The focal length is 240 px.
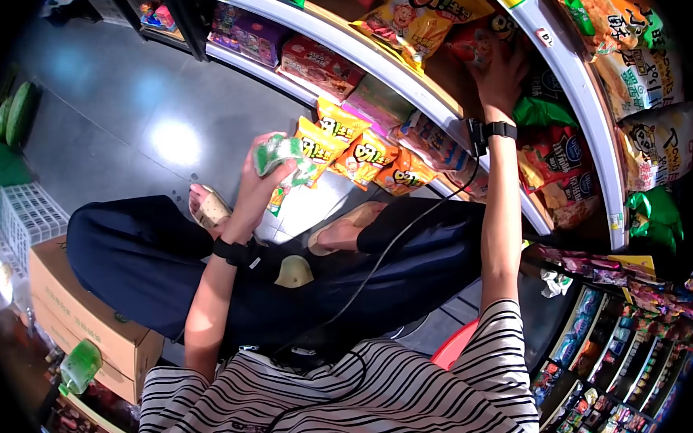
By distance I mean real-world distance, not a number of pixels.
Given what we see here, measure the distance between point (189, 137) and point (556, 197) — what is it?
106.4 centimetres

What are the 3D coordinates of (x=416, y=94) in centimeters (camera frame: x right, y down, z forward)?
(12.3, -21.8, 38.1)

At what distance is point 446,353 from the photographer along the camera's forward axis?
1.519 ft

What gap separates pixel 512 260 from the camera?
12.42 inches

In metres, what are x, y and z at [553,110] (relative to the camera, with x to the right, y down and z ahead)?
(0.373, -0.194, 0.289)

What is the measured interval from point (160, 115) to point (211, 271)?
61.3cm

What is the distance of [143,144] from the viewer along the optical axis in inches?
22.10

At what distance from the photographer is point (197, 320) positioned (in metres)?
0.320

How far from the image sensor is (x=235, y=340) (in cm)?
40.0

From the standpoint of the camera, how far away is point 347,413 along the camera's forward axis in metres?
0.224

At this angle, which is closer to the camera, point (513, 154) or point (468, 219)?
point (513, 154)

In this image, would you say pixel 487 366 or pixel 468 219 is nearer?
pixel 487 366

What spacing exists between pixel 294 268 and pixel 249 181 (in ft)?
1.433

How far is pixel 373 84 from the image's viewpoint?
534 millimetres

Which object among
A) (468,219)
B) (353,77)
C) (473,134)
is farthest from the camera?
(353,77)

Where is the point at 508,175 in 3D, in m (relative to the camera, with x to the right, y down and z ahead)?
(0.253, -0.065, 0.317)

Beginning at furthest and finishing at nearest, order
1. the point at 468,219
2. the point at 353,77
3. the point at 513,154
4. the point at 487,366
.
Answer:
1. the point at 353,77
2. the point at 468,219
3. the point at 513,154
4. the point at 487,366

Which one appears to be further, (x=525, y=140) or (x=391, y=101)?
(x=391, y=101)

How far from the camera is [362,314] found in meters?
0.417

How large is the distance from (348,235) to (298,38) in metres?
0.533

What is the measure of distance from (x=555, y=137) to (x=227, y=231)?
62.6cm

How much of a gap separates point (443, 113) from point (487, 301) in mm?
338

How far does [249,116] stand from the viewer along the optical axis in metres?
0.678
